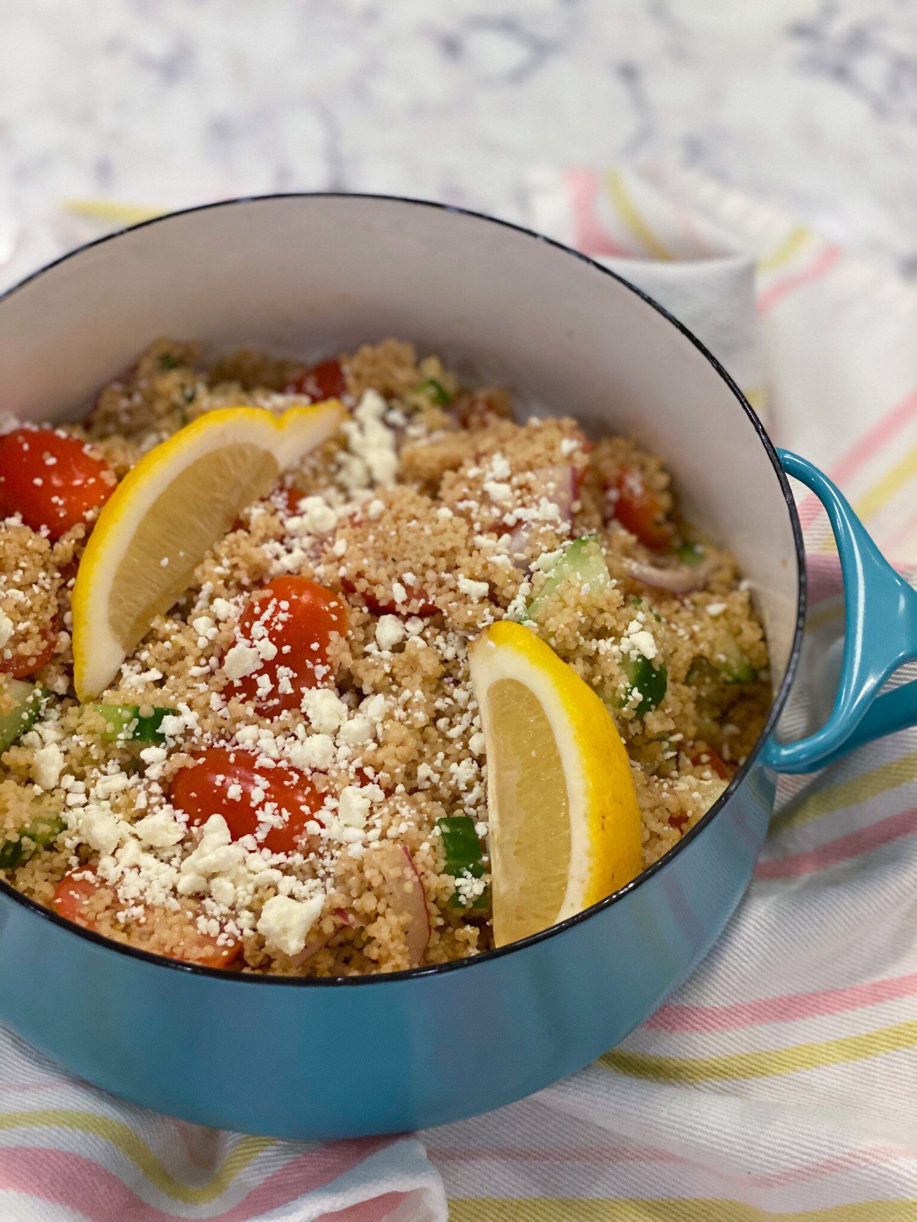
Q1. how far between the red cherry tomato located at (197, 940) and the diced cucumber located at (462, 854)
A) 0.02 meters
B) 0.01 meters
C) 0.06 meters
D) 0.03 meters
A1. C) 0.06 meters

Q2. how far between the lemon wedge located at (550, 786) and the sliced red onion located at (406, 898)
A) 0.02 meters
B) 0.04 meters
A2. B) 0.04 meters

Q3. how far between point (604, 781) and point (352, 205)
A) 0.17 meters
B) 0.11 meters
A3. A) 0.17 meters

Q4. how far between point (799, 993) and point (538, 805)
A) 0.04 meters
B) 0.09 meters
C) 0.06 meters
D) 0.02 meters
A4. B) 0.09 meters

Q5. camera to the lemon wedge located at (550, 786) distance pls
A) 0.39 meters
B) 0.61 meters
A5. A) 0.39 meters

